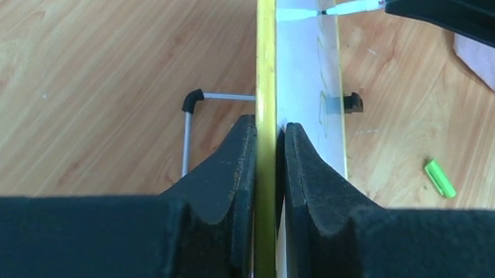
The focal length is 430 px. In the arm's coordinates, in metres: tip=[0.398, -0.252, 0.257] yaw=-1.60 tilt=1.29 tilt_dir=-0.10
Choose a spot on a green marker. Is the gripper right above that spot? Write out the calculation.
Green marker: pixel (436, 172)
Going straight down, the gripper lands at: (270, 128)
Error right in the image: about 0.225 m
Error up in the image: about 0.042 m, ignoring height (the point only appears below the landing spot because of the viewpoint)
Image right, in the arm's axes = (cos(yaw), sin(yaw)) = (cos(-1.60), sin(-1.60)) = (-0.029, -1.000)
Image up, in the arm's axes = (-sin(yaw), cos(yaw)) = (1.000, -0.029)
Move = error right * image right + error up * image up = 0.225 * (-0.029, -1.000) + 0.042 * (1.000, -0.029) = (0.035, -0.226) m
New position = tip + move = (0.398, -0.252) + (0.035, -0.226) = (0.433, -0.478) m
Length of the move = sqrt(0.035^2 + (-0.226)^2) = 0.229 m
Lined up (within 0.02 m)? 0.229 >= 0.02, so no
